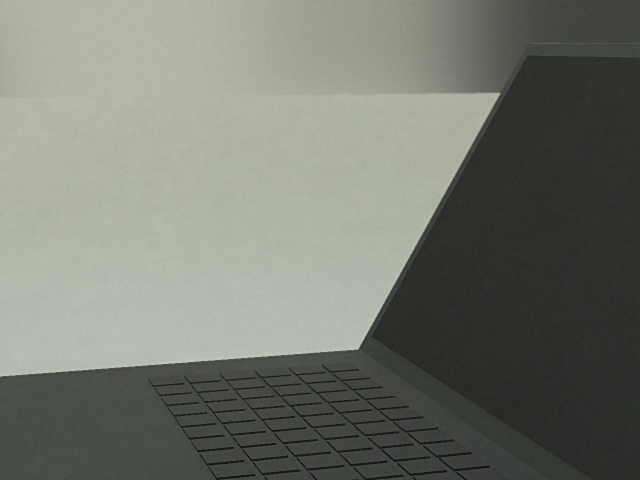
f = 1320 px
**Camera distance of the point at (487, 98)? No need to be exact. Write numbers in words.**
one hundred seventy-one inches

**Estimate the distance that separates the point at (594, 471) and the point at (286, 219). No need to be exact. Write numbers in words.**
thirty-six inches

**Taking the point at (452, 406) as the closer one, how much farther is the point at (286, 219)? No need to be exact. Write numbers in words.**
thirty-one inches

